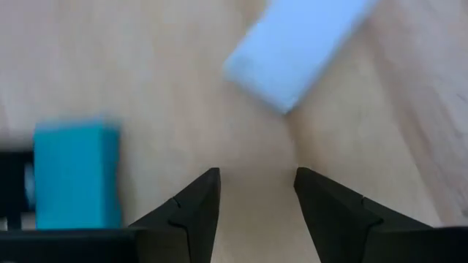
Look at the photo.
finger-to-teal block at 75,145 gap (centimeters): 8.1
